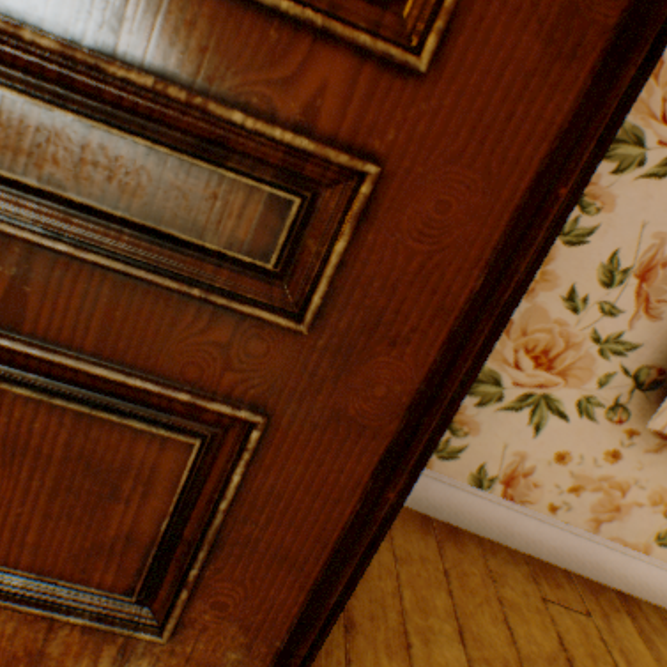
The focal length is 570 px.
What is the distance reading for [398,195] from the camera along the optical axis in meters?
0.71

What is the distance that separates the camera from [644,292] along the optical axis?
70.3 inches

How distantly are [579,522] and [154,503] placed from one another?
67.0 inches

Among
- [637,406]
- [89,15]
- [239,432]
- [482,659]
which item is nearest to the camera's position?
[89,15]

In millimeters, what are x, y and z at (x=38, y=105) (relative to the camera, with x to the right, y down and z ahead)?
(-341, -263, 591)

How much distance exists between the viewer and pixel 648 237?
1.72m

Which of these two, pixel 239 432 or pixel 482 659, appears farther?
pixel 482 659

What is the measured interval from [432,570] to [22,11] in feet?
5.89

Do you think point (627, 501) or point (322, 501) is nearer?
point (322, 501)

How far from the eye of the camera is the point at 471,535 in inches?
83.1

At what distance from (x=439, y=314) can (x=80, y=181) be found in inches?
19.7

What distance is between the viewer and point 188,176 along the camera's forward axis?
65 cm

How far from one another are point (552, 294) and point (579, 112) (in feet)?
3.58

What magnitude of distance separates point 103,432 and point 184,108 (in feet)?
1.53

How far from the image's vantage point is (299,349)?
795mm

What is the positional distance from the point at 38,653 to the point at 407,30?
1.13m

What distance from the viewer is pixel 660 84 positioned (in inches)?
60.7

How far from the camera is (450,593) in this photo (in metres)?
1.81

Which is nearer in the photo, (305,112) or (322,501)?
(305,112)

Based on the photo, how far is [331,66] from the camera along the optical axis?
0.63m

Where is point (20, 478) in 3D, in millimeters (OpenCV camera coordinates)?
(-462, 209, 818)

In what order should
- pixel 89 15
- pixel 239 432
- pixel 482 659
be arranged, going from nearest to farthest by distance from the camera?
pixel 89 15
pixel 239 432
pixel 482 659

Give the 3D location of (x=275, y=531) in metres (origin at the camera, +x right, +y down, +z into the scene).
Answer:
(-0.10, 0.31, 0.94)
